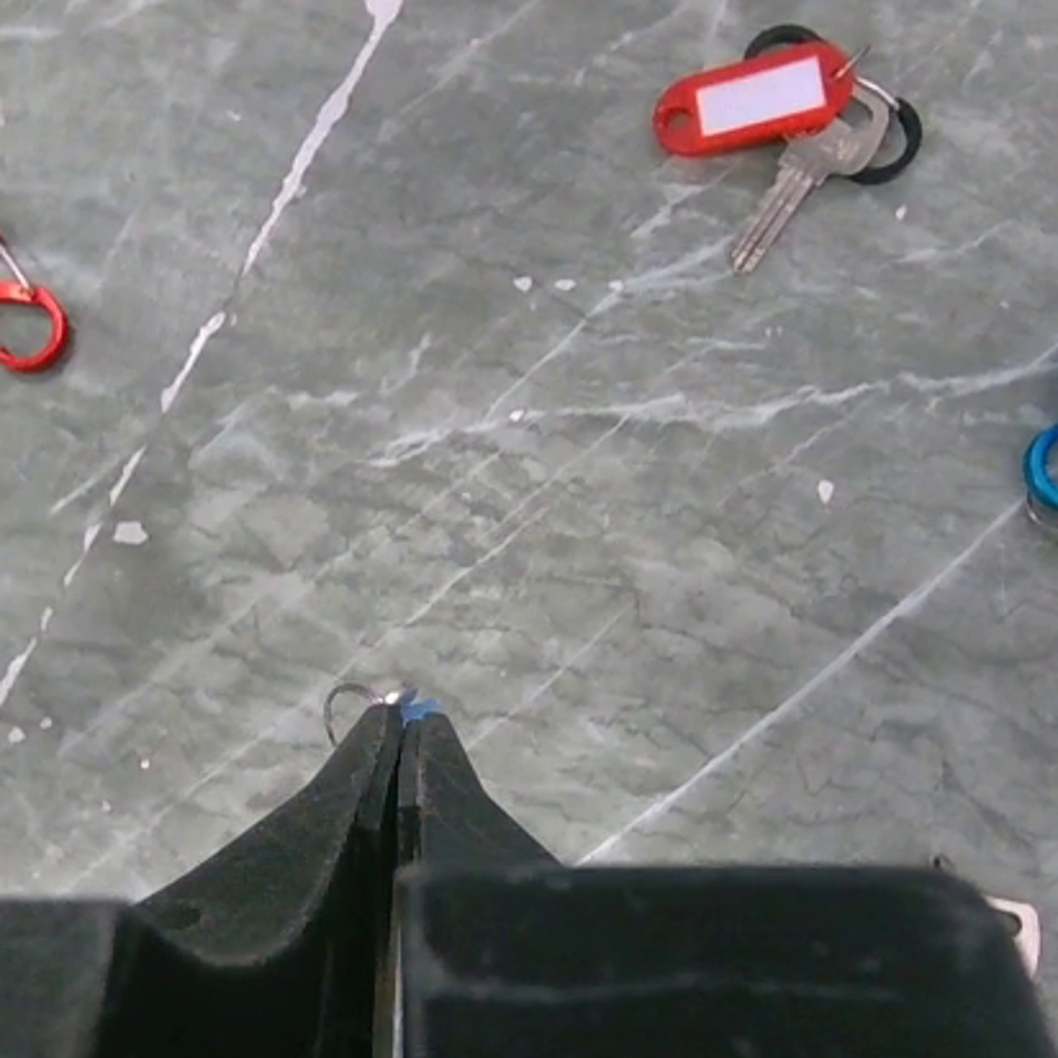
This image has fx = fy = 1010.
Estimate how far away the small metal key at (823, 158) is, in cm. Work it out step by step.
Physical span ≈ 4.8 cm
Edge pixels: (740, 234), (888, 99)
Span in the image = √((888 − 740)² + (234 − 99)²) = 200 px
Depth = focal length × physical span ÷ span in the image = 1010 × 4.8 ÷ 200 = 24.2 cm
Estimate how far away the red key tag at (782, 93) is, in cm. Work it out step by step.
Physical span ≈ 4.9 cm
Edge pixels: (655, 125), (855, 75)
Span in the image = √((855 − 655)² + (125 − 75)²) = 206 px
Depth = focal length × physical span ÷ span in the image = 1010 × 4.9 ÷ 206 = 24.0 cm
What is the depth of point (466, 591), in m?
0.255
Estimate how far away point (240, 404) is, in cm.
26.6
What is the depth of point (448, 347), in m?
0.263
